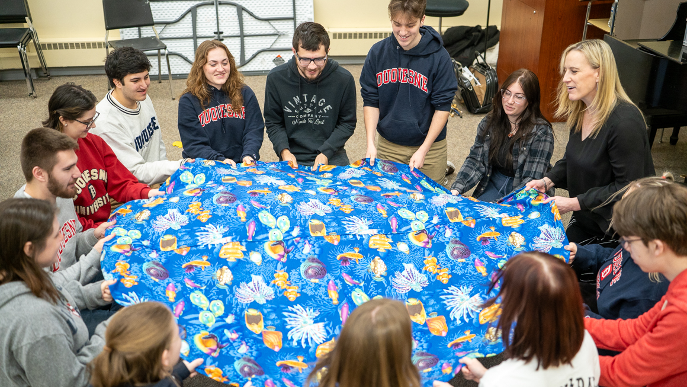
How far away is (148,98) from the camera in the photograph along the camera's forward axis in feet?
9.91

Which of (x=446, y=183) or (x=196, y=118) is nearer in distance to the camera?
(x=196, y=118)

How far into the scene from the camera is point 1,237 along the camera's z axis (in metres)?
1.42

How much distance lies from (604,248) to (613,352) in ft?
1.49

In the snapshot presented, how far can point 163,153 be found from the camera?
313 cm

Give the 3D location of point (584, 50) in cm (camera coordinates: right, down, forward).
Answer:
(101, -60, 222)

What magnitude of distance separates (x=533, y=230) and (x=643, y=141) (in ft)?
1.98

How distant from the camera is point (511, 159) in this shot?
2623mm

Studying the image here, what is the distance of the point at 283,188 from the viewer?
2.23 meters

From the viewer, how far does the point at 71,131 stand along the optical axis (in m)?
2.29

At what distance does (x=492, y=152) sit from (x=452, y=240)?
0.82m

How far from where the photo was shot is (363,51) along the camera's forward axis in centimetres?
595

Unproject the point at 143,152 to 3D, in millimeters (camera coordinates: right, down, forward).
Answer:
(-1103, -228, 2902)

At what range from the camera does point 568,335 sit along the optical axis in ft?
4.23

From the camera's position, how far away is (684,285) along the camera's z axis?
1.39 meters

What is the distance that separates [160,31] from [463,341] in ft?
16.0

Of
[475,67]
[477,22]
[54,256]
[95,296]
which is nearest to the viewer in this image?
[54,256]

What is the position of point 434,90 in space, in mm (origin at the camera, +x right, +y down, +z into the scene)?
(483, -548, 2805)

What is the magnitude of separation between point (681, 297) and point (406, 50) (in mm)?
1798

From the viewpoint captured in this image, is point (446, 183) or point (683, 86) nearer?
point (683, 86)

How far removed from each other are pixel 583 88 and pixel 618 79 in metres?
0.18

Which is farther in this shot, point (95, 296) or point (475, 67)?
point (475, 67)

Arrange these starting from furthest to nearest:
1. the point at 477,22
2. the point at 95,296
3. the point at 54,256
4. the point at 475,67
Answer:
the point at 477,22, the point at 475,67, the point at 95,296, the point at 54,256
